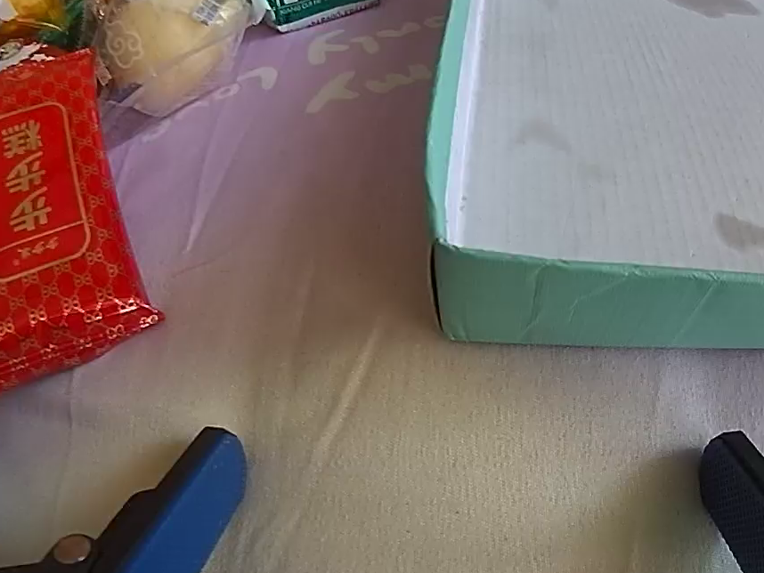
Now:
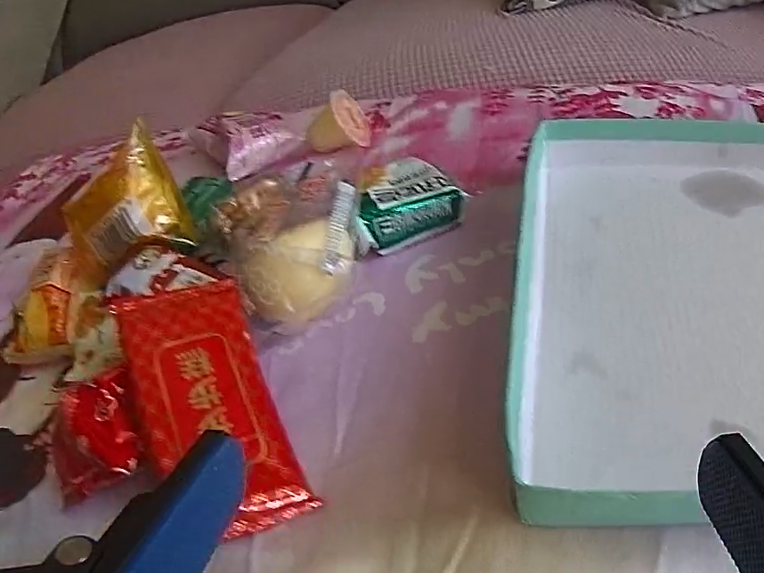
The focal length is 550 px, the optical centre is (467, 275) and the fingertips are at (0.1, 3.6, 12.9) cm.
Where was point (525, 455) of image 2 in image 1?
[456, 230]
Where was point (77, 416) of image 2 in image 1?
out of view
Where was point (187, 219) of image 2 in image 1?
[59, 8]
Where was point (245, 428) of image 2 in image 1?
[68, 214]
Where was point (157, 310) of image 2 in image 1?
out of view
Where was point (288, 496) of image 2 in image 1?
[114, 305]
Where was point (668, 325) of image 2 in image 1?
[645, 104]
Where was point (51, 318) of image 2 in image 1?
out of view
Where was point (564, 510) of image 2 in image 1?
[520, 301]
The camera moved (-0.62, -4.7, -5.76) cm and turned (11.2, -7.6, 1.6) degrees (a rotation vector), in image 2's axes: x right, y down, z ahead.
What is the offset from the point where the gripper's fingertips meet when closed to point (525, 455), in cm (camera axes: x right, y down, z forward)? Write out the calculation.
In image 1: (456, 230)
Lens distortion: small
With the camera's turn undone = (456, 230) rotated by (-11.2, 7.6, -1.6) degrees = (530, 337)
Parallax in y = 337 - 455 = -118 px
Pixels from centre = 337 - 275 = 62 px
Depth = (focal length * move down - pixels from centre * move ahead) / parallax = (550 * (-4.7) - 62 * (-5.76)) / (-118) = (-2585 - (-357.12)) / (-118) = -2227.88 / (-118) = 18.9 cm
Right of the camera: about 2.1 cm
Down from the camera: about 6.4 cm
From the fingertips = (right, down, depth) - fingertips = (2.1, 6.4, 18.9) - (0.1, 3.6, 12.9) = (2.0, 2.8, 6.0) cm
Between the fingers? no
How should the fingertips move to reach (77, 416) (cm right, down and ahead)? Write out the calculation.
In image 1: out of view, so can't triangulate
Estimated depth: about 17.6 cm
Right of the camera: about -15.8 cm
Down from the camera: about 5.7 cm
From the fingertips = (right, down, depth) - fingertips = (-15.8, 5.7, 17.6) - (0.1, 3.6, 12.9) = (-15.9, 2.1, 4.7) cm
Between the fingers? no
